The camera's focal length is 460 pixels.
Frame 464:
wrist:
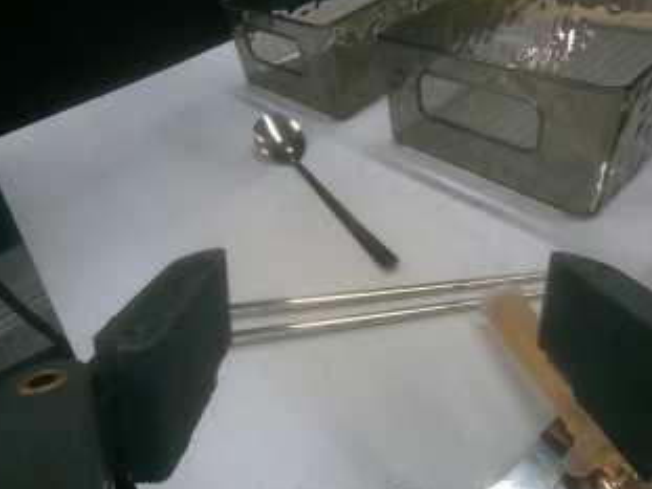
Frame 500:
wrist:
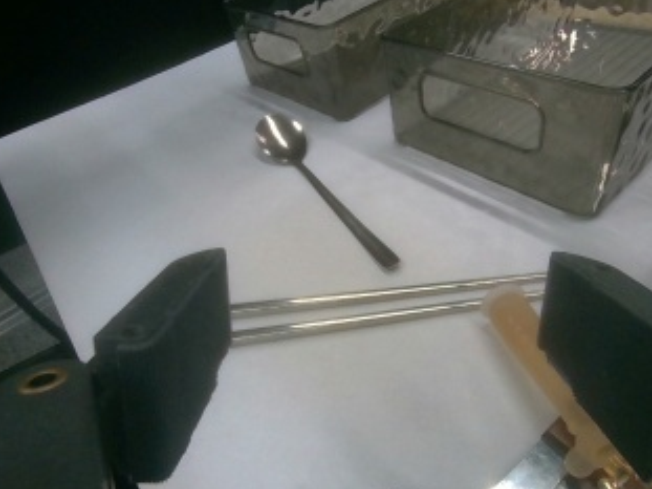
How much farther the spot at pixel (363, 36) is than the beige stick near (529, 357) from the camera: 6.4 inches.
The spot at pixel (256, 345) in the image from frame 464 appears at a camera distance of 8.9 inches.
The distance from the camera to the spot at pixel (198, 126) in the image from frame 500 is 16.3 inches.
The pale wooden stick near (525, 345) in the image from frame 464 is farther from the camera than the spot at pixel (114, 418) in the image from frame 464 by 4.5 inches.
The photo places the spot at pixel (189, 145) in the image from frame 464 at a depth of 15.3 inches.
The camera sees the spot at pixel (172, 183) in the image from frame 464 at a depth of 13.8 inches.
